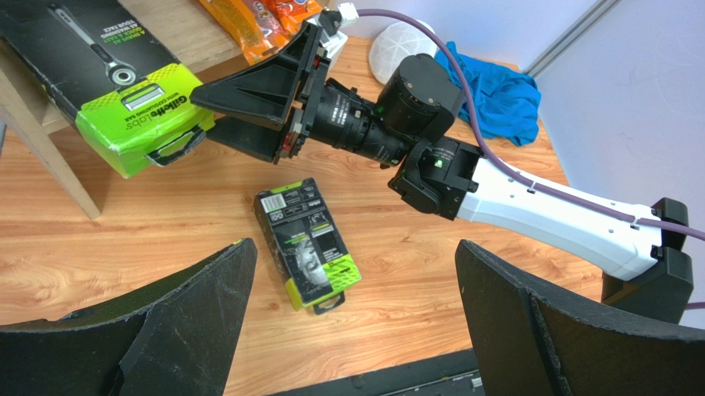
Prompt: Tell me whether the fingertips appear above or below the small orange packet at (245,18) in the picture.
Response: In the picture, the fingertips are below the small orange packet at (245,18).

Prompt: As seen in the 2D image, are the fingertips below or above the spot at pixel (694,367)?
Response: The fingertips appear above the spot at pixel (694,367) in the 2D image.

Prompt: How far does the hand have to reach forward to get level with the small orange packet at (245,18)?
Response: In the gripper's forward direction, the gap from the tips to the small orange packet at (245,18) measures 13.9 in.

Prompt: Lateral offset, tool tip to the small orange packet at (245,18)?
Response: To be in line with the small orange packet at (245,18), the fingertips should slide 5.3 in to the left.

